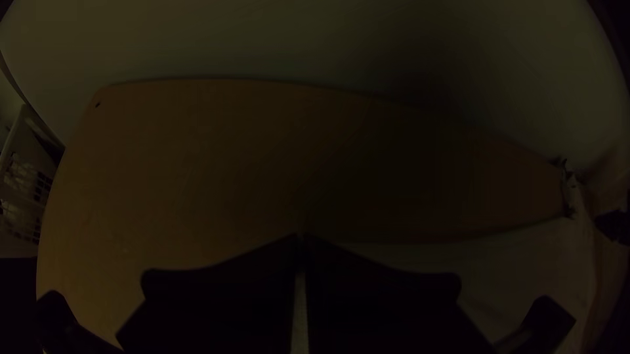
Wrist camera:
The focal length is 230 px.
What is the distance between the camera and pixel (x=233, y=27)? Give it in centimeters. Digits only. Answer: 14.7
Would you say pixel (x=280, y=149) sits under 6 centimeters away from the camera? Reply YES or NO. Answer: NO.
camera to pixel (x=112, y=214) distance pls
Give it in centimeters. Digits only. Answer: 12.0
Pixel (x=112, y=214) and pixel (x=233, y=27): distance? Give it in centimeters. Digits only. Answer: 17.1
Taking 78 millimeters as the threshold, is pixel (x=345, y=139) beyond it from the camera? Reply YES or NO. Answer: YES.
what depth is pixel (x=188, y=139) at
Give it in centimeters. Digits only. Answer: 14.6
